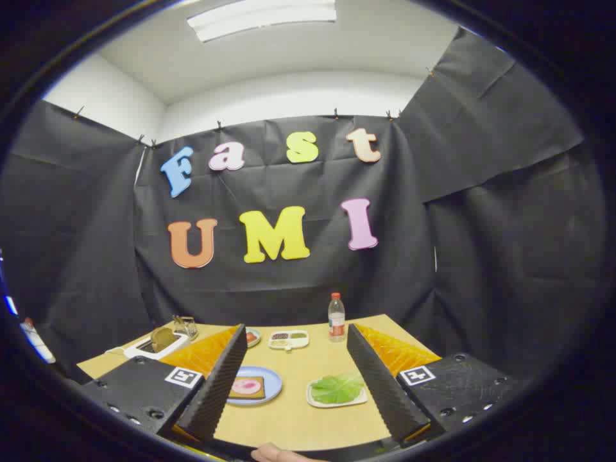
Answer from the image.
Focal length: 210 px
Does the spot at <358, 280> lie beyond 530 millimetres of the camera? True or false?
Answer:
true
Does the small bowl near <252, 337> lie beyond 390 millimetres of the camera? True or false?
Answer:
true
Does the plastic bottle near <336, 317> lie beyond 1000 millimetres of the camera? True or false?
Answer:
false
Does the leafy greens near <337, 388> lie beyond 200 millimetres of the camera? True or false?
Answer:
true
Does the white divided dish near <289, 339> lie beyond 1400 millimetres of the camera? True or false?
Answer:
false
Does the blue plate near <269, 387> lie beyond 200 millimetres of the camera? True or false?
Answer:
true
